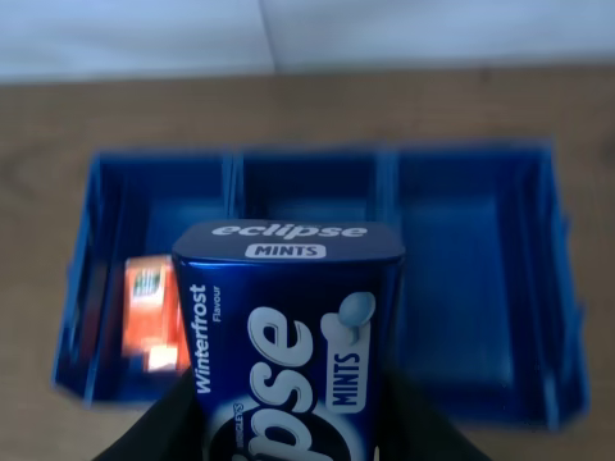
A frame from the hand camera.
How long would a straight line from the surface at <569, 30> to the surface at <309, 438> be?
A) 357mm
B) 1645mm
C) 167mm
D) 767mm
A

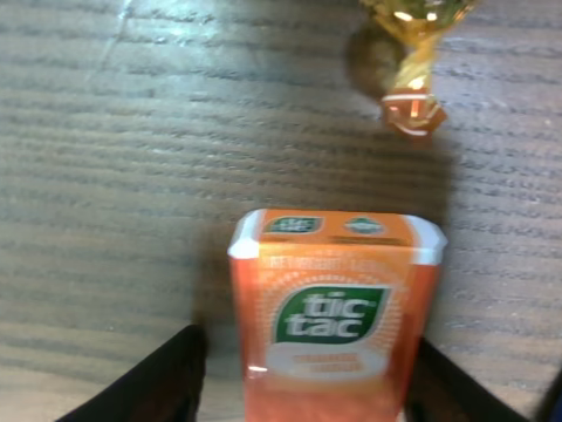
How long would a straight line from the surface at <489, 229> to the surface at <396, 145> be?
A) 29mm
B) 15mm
A

